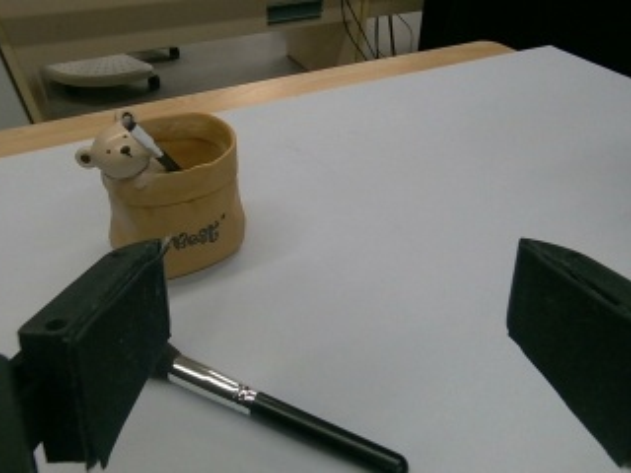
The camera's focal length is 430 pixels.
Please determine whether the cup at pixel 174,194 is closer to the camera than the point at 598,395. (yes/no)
No.

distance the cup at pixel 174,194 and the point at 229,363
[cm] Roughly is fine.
The distance is about 9 cm.

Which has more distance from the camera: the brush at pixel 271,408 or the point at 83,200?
The point at 83,200 is the more distant one.

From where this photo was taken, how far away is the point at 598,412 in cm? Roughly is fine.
Around 8 cm.

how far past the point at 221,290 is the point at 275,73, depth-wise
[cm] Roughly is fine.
The point at 275,73 is 170 cm farther back.

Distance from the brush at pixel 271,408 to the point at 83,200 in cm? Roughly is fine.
roughly 22 cm

